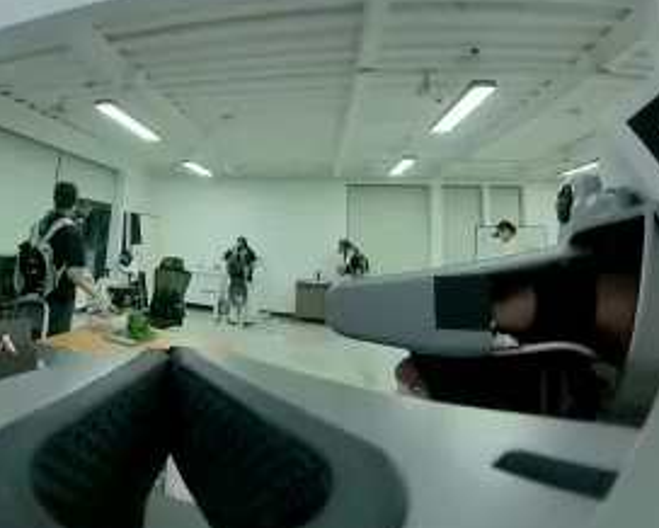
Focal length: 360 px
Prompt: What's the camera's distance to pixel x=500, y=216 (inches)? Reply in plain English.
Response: Pixel x=500, y=216 sits 303.6 inches from the camera.

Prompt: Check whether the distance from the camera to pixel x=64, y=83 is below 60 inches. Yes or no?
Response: no

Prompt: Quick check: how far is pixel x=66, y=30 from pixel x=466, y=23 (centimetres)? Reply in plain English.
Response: The real-world distance between pixel x=66, y=30 and pixel x=466, y=23 is approximately 276.9 centimetres.

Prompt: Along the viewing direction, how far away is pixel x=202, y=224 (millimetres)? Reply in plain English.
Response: The distance between the lens and pixel x=202, y=224 is 6613 millimetres.

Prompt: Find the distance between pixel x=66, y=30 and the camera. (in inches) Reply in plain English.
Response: Along the camera's viewing axis, pixel x=66, y=30 is 62.3 inches out.

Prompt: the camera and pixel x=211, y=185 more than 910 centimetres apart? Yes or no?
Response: no

